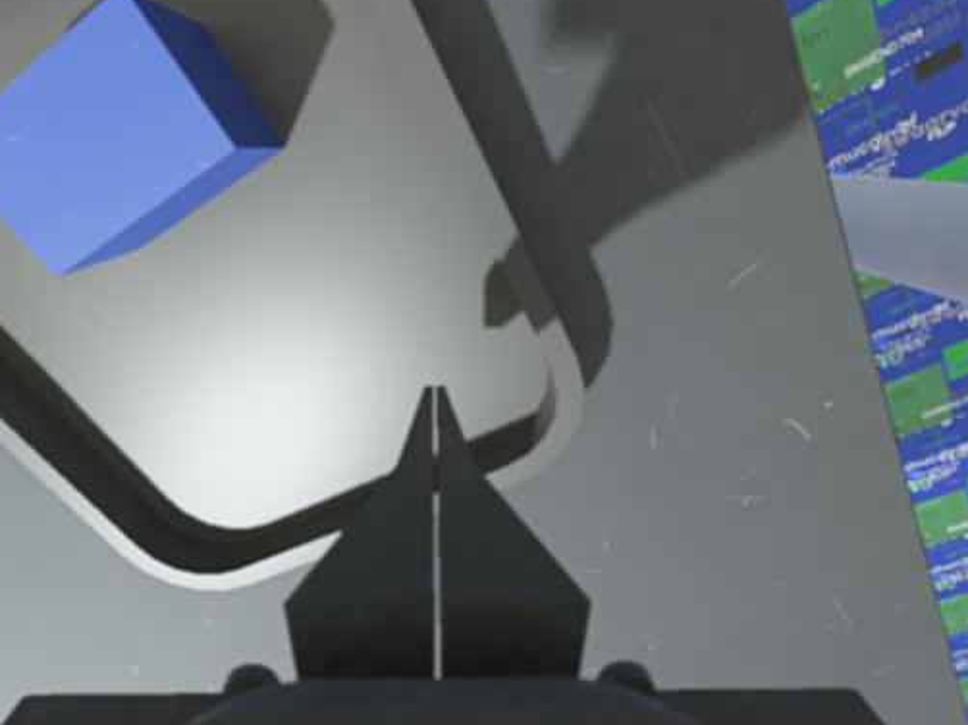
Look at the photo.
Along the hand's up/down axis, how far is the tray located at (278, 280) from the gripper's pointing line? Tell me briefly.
About 3.0 centimetres up.

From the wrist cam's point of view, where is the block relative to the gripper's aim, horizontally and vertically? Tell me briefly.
You'd go 6.9 centimetres to the left and 7.0 centimetres up.

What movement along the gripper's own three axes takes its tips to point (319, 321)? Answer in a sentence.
It needs 3.8 centimetres to the left, 1.7 centimetres up and 2.8 centimetres forward.

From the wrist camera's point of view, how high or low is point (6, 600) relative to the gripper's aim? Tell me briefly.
A correction of 13.2 centimetres down.

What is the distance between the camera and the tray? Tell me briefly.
Approximately 13.7 centimetres.

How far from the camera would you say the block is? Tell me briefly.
Looks like 9.3 centimetres.

